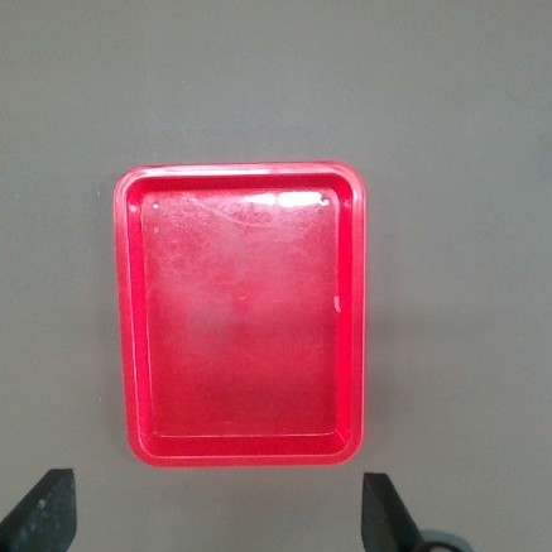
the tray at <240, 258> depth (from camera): 549mm.
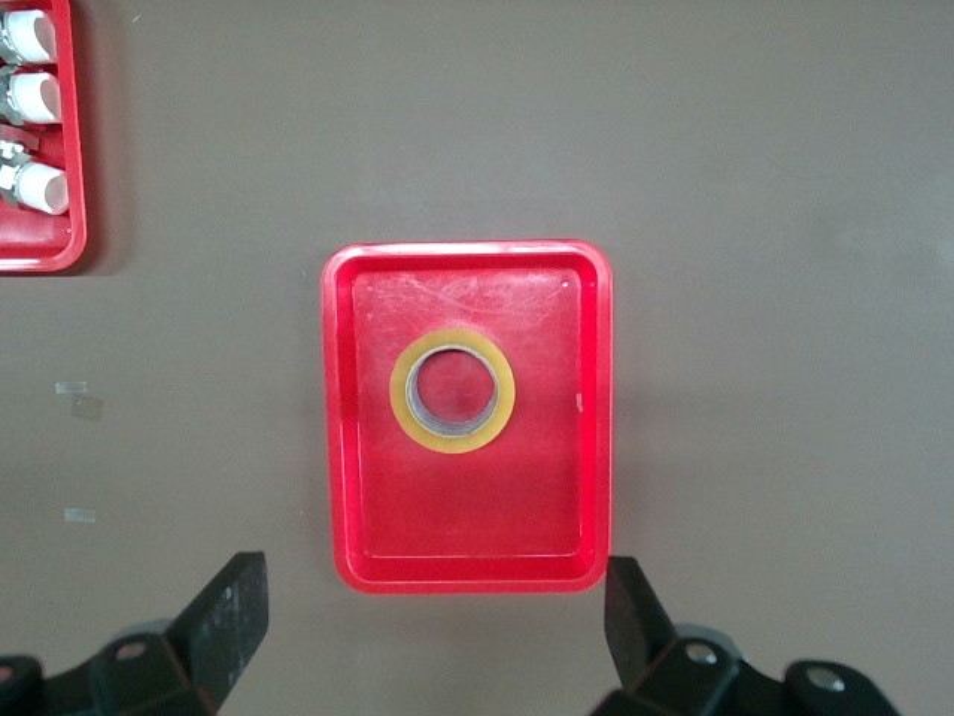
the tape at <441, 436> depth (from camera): 527mm.
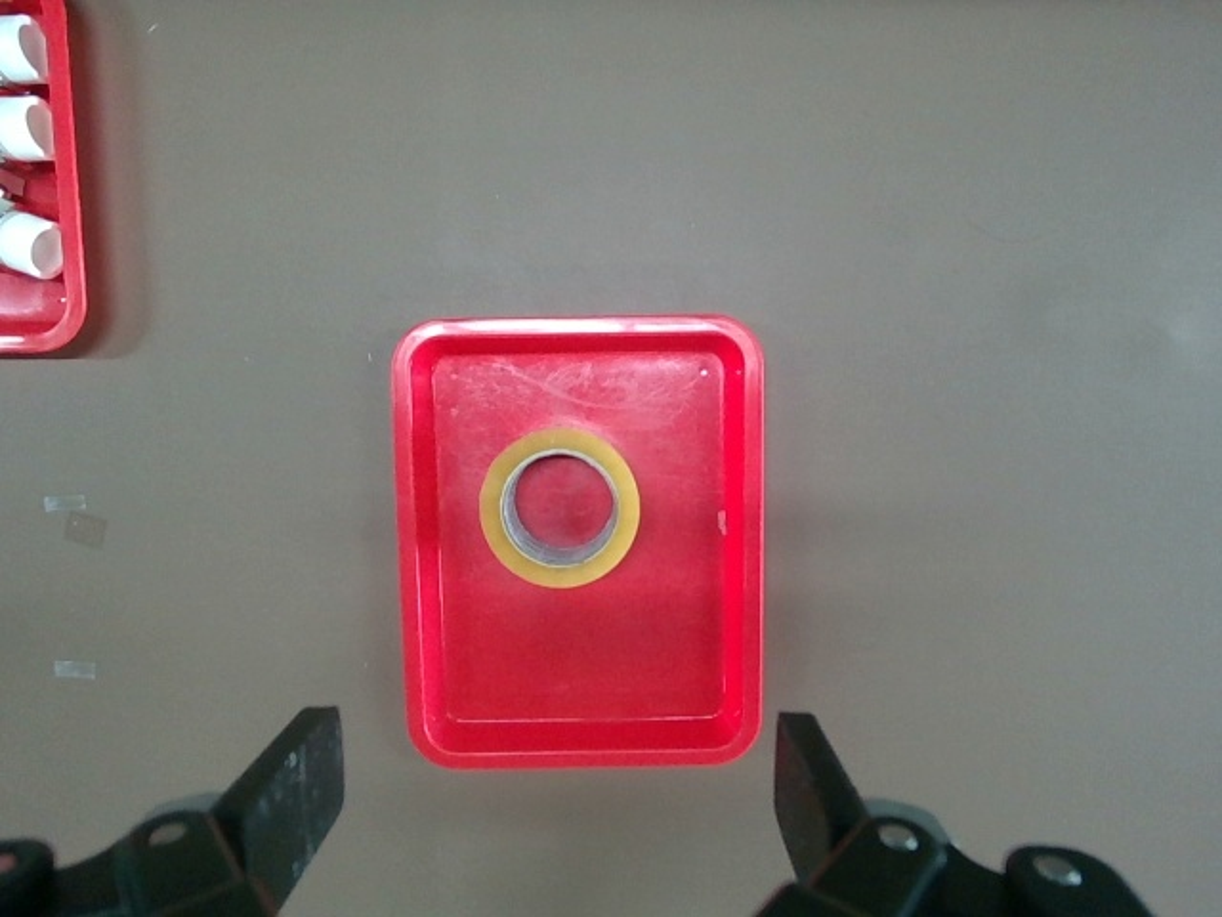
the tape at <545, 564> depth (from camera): 528mm.
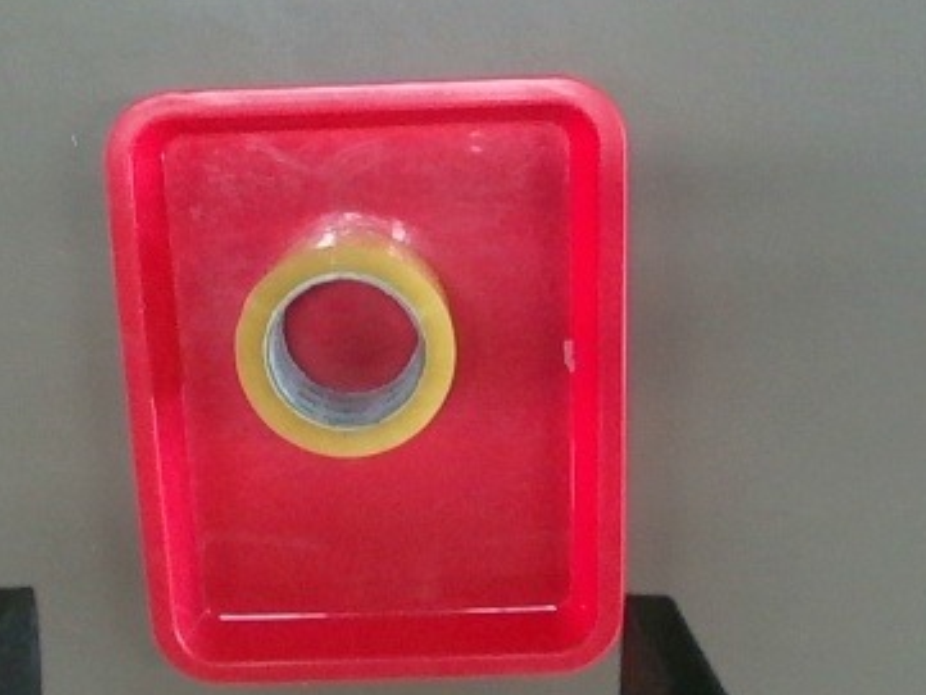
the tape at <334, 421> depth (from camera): 525mm.
